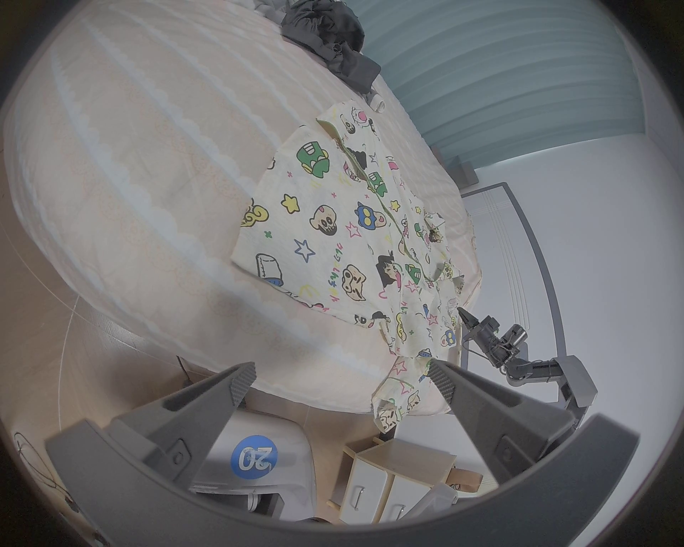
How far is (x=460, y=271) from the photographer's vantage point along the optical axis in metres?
0.560

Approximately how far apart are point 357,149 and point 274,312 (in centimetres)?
30.5

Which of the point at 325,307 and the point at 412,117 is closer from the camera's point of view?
the point at 325,307

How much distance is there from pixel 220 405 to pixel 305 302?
0.123 meters

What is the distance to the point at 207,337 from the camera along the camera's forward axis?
4.89 inches

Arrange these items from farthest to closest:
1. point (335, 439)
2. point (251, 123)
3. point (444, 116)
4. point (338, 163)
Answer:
point (444, 116), point (335, 439), point (338, 163), point (251, 123)

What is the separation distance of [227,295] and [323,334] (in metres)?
0.105

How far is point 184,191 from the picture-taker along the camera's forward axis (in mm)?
112

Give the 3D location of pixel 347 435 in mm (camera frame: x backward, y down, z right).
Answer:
(-729, 793, 29)

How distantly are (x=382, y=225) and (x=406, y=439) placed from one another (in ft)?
3.634

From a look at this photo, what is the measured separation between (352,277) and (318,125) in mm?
244

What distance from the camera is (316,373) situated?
0.187 metres

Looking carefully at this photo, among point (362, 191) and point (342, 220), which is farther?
point (362, 191)

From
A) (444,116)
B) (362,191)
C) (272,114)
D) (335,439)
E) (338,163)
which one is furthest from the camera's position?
(444,116)

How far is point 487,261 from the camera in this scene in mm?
860

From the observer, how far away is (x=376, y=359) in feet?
0.828

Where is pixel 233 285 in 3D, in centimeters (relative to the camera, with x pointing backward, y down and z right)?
(-13.7, 0.9, -8.7)

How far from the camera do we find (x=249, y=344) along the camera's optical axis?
14.4 cm

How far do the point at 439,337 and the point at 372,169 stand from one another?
1.302 feet

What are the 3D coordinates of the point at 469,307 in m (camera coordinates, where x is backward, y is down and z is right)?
(-0.753, 0.159, 0.601)

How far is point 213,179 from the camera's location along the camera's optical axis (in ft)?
0.425

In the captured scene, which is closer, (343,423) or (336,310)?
(336,310)

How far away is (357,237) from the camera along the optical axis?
25.6cm
